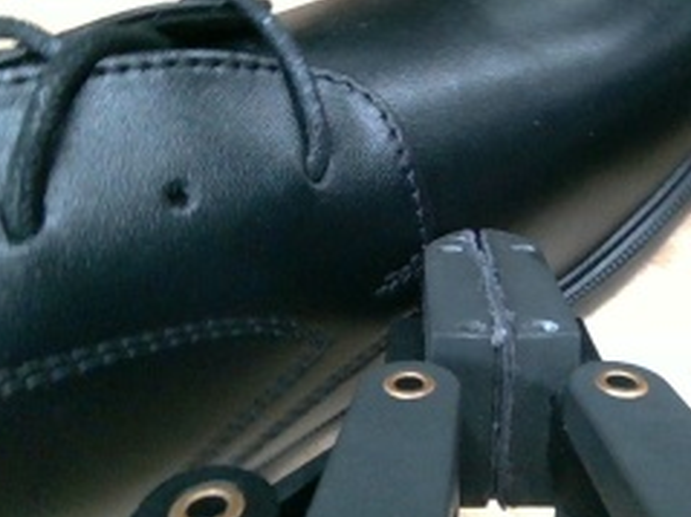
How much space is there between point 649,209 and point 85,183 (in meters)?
0.115

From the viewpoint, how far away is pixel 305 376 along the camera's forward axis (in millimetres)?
96

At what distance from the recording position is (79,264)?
3.70 inches

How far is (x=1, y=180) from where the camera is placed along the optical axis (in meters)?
0.093

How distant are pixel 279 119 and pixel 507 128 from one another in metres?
0.037

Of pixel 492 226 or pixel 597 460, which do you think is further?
pixel 492 226

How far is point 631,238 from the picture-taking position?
0.137 metres

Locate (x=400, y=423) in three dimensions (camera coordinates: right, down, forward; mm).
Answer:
(6, 17, 66)

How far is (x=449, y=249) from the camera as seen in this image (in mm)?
96

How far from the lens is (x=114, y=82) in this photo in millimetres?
82

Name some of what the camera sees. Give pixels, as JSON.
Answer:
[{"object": "laces", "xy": [56, 90]}]

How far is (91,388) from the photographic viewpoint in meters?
0.097

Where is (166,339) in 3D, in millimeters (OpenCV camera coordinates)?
(-26, 12, 96)

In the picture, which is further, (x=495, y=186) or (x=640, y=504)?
(x=495, y=186)

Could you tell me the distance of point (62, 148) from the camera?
9.4 cm

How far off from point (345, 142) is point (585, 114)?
46 mm

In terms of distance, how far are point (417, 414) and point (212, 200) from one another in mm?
38
